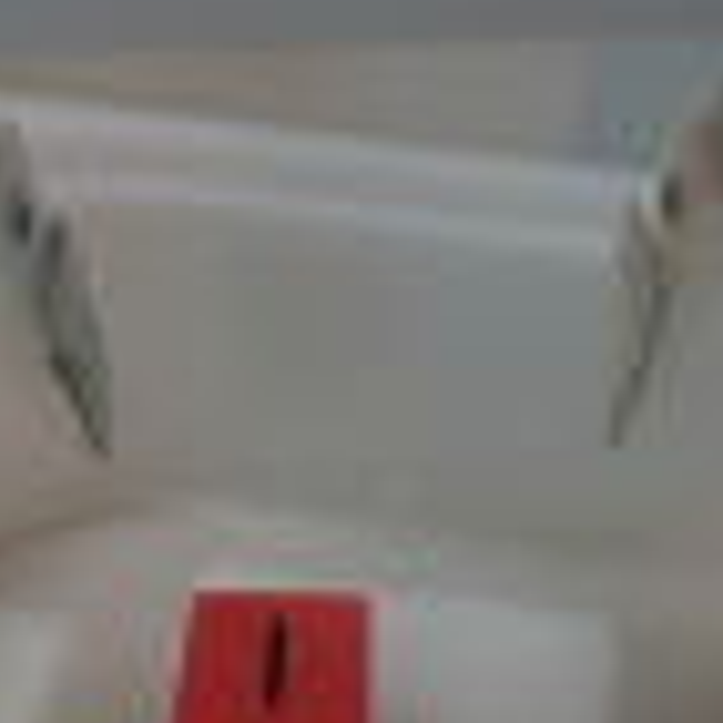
1. Compute the depth of the pink block near <269, 677> in camera coordinates. (in inches) A rough figure will do.
7 inches
2. Compute the depth of pixel <585, 483> in camera coordinates. (in inches) A rough figure will do.
10 inches
3. Compute the depth of pixel <330, 483> in camera coordinates. (in inches) A rough figure will do.
10 inches
4. Compute the depth of pixel <157, 463> in camera coordinates. (in inches) A rough figure will do.
10 inches
5. Compute the depth of pixel <605, 269> in camera coordinates. (in inches) A rough figure will do.
9 inches
6. Compute the depth of pixel <514, 239> in camera coordinates. (in inches) A rough figure will do.
9 inches
7. What's the depth of pixel <585, 717> in this frame, in inches? A rough figure will do.
9 inches
8. Let me know the depth of pixel <616, 493>. (in inches) A rough figure will do.
10 inches
